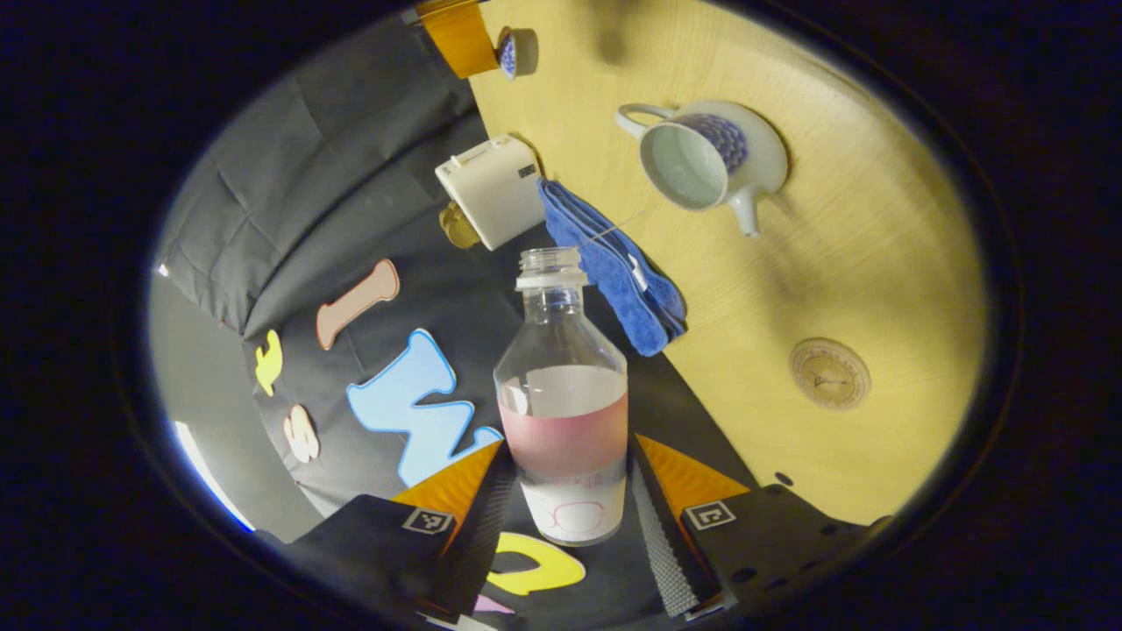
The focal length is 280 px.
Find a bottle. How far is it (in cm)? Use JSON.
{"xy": [563, 366], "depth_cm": 10.1}
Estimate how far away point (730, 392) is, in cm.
39.6
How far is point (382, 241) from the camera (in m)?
0.589
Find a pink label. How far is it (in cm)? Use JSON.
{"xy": [563, 448], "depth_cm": 10.0}
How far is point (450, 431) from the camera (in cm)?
48.4
